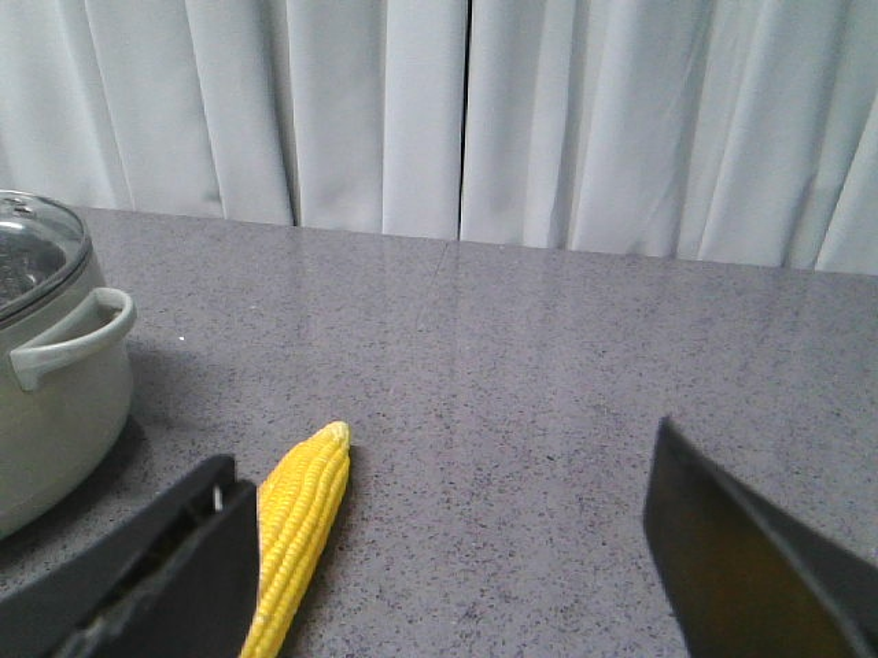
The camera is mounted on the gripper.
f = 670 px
<question>Should the TCP slide left or right to align with the corn?
(A) right
(B) left</question>
<answer>(B) left</answer>
<question>How much do the fingers need to go left or right to get in line with the pot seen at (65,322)?
(A) 0.202 m to the right
(B) 0.202 m to the left</question>
<answer>(B) 0.202 m to the left</answer>
<question>How much approach distance remains between the fingertips and the corn?
(A) 0.994 m
(B) 0.207 m
(C) 0.453 m</question>
<answer>(B) 0.207 m</answer>
